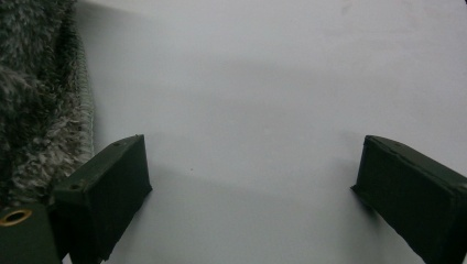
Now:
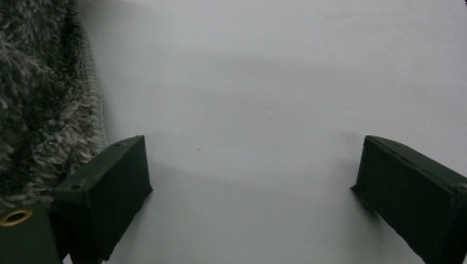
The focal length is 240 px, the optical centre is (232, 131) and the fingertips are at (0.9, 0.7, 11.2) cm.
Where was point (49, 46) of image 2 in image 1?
[41, 58]
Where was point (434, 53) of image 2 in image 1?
[438, 71]
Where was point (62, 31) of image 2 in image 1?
[57, 41]
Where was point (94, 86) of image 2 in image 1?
[86, 99]
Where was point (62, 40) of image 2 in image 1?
[56, 50]
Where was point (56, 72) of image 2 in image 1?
[48, 84]
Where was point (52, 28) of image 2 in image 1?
[45, 39]
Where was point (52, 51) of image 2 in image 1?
[44, 62]
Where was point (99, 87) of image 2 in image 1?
[91, 100]
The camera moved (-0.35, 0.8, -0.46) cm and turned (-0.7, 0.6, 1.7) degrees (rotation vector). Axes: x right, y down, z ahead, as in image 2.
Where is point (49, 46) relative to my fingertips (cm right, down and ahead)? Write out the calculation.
In image 1: (41, 58)
Lens distortion: small
Corrected for the turn = (41, 58) rotated by (0.7, -0.6, -1.7) degrees = (34, 60)
Disparity in x = 34 - 49 = -15 px
Pixels from centre = 34 - 232 = -198 px
Depth = (focal length × move right - pixels from centre × move ahead) / disparity = (240 × (-0.35) - (-198) × (-0.46)) / (-15) = (-84 - 91.08) / (-15) = -175.08 / (-15) = 11.7 cm
Right of the camera = (x - centre x) × depth / focal length = (49 - 232) × 11.7 / 240 = -8.9 cm
Down from the camera = (y - centre y) × depth / focal length = (46 - 131) × 11.7 / 240 = -4.1 cm
From the fingertips = (right, down, depth) - fingertips = (-8.9, -4.1, 11.7) - (0.9, 0.7, 11.2) = (-9.8, -4.8, 0.5) cm
Would closing now pinch that exact spot? no
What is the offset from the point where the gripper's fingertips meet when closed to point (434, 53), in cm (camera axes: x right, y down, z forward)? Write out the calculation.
In image 1: (438, 71)
Lens distortion: small
Corrected for the turn = (438, 71) rotated by (0.7, -0.6, -1.7) degrees = (432, 62)
Disparity in y = 62 - 53 = 9 px, too small to triangulate
Depth by eye ≈ 13.4 cm
Right of the camera = (x - centre x) × depth / focal length = (434 - 232) × 13.4 / 240 = 11.3 cm
Down from the camera = (y - centre y) × depth / focal length = (53 - 131) × 13.4 / 240 = -4.4 cm
From the fingertips = (right, down, depth) - fingertips = (11.3, -4.4, 13.4) - (0.9, 0.7, 11.2) = (10.4, -5.1, 2.2) cm
Would closing now pinch that exact spot? no
